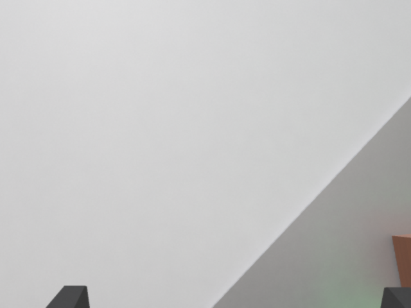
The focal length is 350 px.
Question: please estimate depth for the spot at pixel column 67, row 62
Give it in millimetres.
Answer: 144

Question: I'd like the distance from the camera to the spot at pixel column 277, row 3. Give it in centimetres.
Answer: 15.1

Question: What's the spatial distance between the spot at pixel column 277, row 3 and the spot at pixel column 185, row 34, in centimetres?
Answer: 4.1

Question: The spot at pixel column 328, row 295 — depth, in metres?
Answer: 0.130

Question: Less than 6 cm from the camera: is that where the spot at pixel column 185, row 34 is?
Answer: no

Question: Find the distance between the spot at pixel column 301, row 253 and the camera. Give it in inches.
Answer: 5.2

